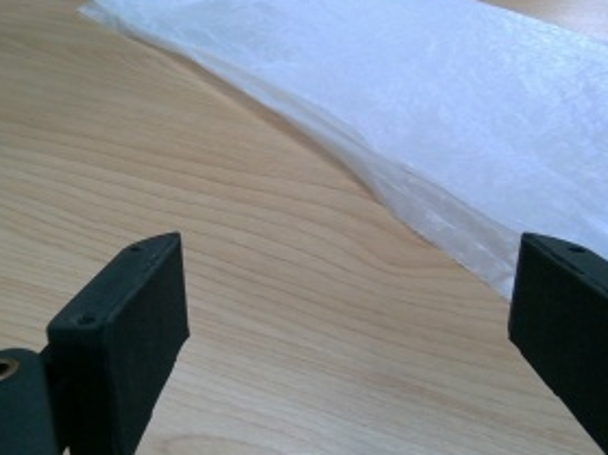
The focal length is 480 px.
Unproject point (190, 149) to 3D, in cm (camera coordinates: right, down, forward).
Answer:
(-6.1, -4.2, 25.7)

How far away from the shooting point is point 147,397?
79 millimetres

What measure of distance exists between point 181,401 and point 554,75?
285 millimetres

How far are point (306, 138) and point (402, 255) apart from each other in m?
0.097

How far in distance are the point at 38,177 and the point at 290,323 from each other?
0.166 m

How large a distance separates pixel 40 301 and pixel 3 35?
0.331 m

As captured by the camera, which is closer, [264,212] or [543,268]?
[543,268]

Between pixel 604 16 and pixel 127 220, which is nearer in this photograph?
pixel 127 220

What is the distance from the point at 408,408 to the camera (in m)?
0.144

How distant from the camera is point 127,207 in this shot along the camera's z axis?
0.734 feet

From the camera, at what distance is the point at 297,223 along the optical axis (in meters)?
0.209

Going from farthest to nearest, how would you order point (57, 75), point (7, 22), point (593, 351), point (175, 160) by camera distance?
point (7, 22), point (57, 75), point (175, 160), point (593, 351)

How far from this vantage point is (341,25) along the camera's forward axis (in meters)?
0.377

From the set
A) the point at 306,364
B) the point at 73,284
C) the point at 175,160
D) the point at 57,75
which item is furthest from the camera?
the point at 57,75

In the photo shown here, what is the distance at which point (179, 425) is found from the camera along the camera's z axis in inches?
5.66

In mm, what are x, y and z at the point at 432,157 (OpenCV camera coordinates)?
(64, -35, 238)

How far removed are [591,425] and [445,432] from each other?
0.223ft

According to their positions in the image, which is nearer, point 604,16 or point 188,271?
point 188,271

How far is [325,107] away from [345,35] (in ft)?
0.365

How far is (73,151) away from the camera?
0.263 m

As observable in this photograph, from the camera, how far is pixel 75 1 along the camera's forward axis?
0.465 metres

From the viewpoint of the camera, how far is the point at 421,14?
38.5 centimetres

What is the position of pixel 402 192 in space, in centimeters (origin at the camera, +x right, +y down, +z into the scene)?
(4.5, -1.6, 21.9)
